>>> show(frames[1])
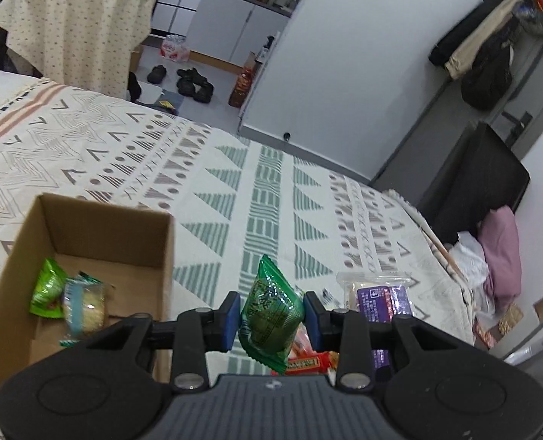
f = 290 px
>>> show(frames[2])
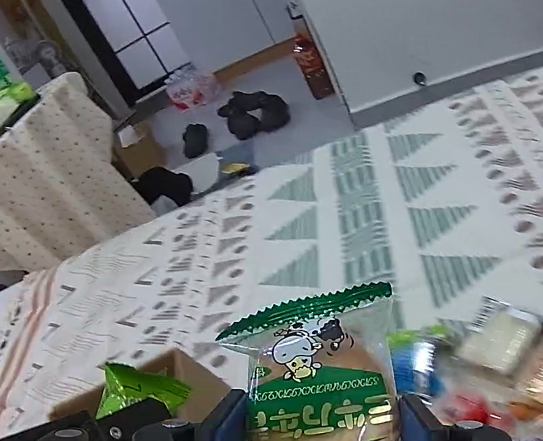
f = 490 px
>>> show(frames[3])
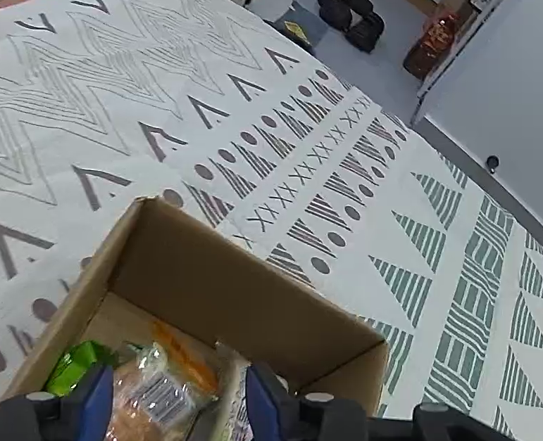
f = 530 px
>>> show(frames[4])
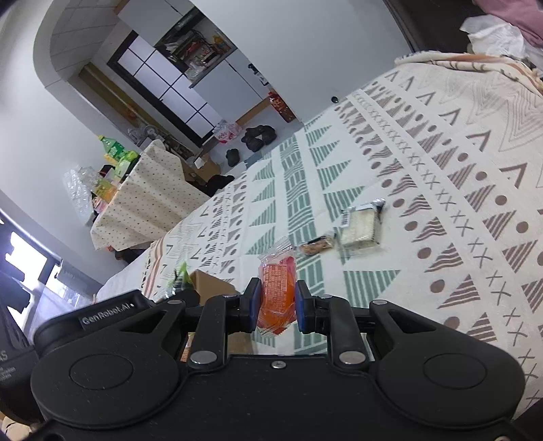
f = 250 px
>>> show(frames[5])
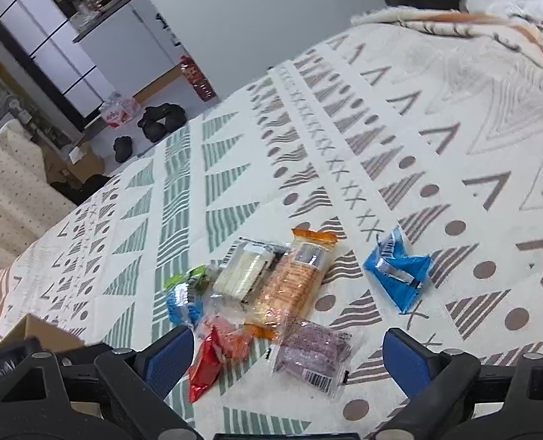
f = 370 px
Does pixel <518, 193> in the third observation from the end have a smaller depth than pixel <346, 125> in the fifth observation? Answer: No
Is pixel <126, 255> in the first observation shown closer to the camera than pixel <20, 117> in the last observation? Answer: Yes
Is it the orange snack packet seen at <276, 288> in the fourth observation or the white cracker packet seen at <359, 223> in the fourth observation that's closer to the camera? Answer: The orange snack packet
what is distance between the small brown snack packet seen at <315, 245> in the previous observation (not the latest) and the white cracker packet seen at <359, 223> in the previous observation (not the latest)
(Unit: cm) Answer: 7.1 centimetres
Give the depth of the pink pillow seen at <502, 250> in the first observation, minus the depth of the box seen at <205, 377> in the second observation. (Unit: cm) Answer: 27.2 centimetres
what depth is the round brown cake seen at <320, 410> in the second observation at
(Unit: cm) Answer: 11.8 centimetres
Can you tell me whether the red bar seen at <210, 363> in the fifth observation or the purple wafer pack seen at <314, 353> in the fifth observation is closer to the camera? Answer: The purple wafer pack
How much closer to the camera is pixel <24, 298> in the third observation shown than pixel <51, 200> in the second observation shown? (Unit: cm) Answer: 68.4 centimetres
